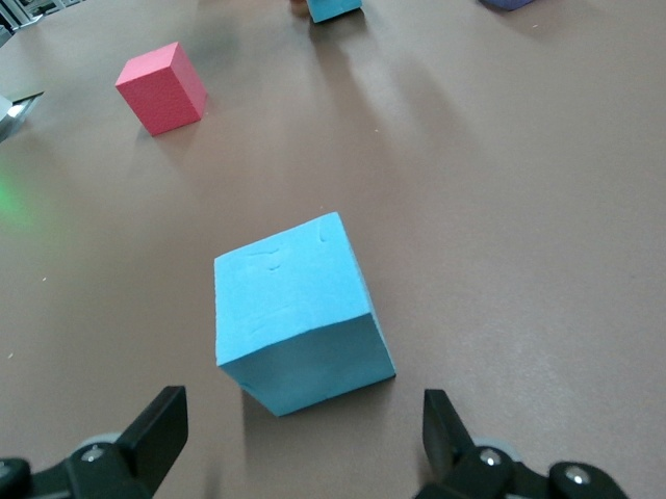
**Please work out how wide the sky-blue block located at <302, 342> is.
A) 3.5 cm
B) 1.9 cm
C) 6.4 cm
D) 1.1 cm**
C

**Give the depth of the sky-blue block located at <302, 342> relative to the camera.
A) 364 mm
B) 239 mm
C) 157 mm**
C

